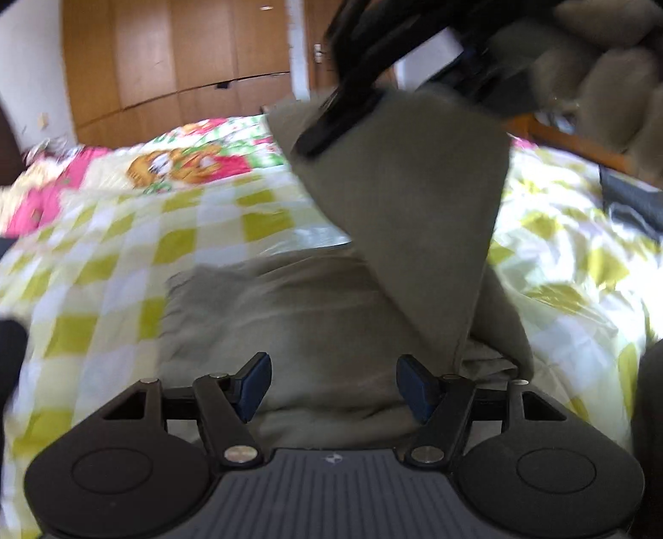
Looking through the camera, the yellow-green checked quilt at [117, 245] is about 35 cm away.
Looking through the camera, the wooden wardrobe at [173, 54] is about 157 cm away.
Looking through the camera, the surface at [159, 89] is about 167 cm away.
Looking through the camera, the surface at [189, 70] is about 169 cm away.
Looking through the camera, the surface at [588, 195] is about 45 cm away.
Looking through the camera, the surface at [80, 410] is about 16 cm away.
